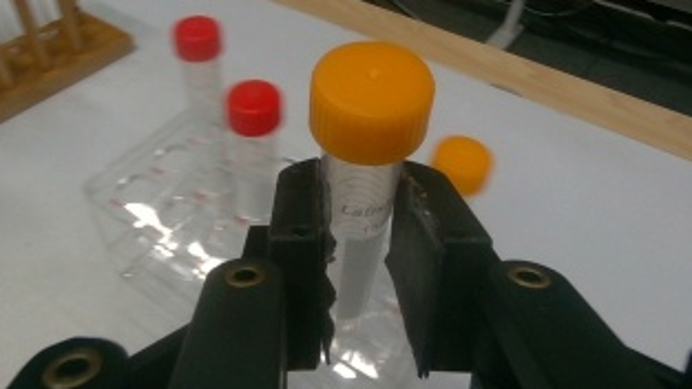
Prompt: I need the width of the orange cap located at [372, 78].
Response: 0.7 inches

